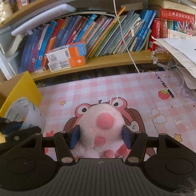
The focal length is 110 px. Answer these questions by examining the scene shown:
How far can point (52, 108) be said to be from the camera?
0.330 metres

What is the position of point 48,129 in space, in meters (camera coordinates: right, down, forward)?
(-0.133, 0.083, 0.275)

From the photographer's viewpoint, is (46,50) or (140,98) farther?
(46,50)

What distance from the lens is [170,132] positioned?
0.208 meters

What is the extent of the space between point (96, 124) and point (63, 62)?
34.1 centimetres

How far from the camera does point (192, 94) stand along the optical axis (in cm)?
26.2

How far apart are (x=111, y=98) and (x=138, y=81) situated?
0.113m

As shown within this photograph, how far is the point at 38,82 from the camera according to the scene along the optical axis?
0.486 m

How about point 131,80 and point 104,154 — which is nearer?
point 104,154

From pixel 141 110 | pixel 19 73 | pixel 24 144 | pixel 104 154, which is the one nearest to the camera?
pixel 24 144

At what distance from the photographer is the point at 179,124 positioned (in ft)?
0.702

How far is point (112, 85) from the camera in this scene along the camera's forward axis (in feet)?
1.164

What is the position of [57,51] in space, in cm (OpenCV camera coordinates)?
(-14.5, -16.5, 35.8)

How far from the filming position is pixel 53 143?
0.083m

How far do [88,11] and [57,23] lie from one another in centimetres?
12.5

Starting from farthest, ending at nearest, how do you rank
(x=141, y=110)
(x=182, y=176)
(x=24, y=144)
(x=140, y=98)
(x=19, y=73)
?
(x=19, y=73)
(x=140, y=98)
(x=141, y=110)
(x=24, y=144)
(x=182, y=176)

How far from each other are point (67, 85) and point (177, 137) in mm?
379

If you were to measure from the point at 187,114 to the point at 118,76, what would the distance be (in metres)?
0.257

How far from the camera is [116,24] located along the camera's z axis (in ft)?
1.126

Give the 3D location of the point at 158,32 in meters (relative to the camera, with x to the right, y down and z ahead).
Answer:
(0.233, -0.258, 0.341)

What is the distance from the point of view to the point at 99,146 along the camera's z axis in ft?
0.375

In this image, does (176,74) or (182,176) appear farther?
(176,74)

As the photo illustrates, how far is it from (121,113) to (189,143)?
188mm
